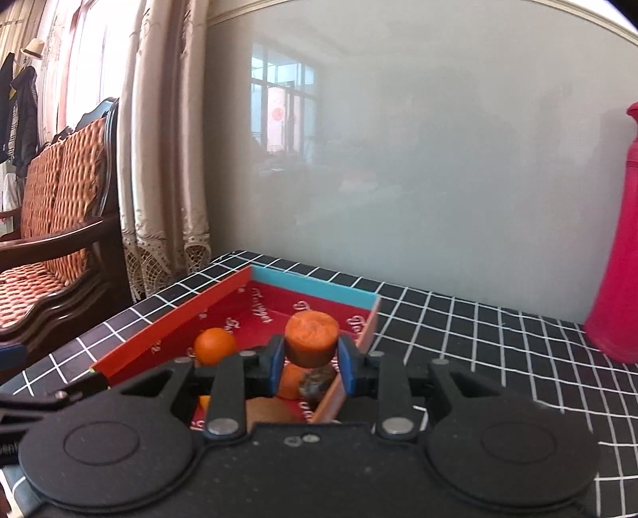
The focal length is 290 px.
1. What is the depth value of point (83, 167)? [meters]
0.628 meters from the camera.
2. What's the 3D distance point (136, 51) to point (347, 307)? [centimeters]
Best guess: 65.6 centimeters.
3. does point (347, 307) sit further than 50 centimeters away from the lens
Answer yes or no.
No.
